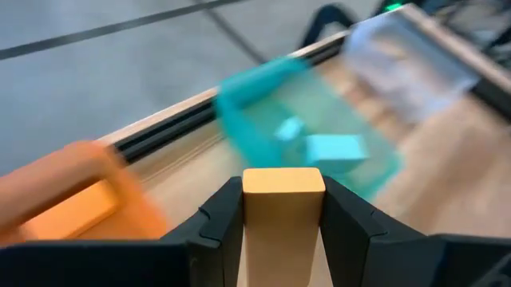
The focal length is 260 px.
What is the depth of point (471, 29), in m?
2.200
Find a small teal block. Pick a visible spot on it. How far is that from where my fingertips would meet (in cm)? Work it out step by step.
Where the fingertips would meet: at (281, 191), depth ≈ 11.0 cm
Small teal block: at (336, 152), depth ≈ 26.1 cm
Ahead = object depth - fingertip depth = 26.1 - 11.0 = 15.1 cm
Right of the fingertips ≈ 7.0 cm
Down from the fingertips ≈ -1.2 cm
Total distance = √(ahead² + right² + down²) = √(15.1² + 7.0² + (-1.2)²) = 16.7 cm
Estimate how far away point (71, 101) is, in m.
1.203
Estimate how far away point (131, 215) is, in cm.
23.9
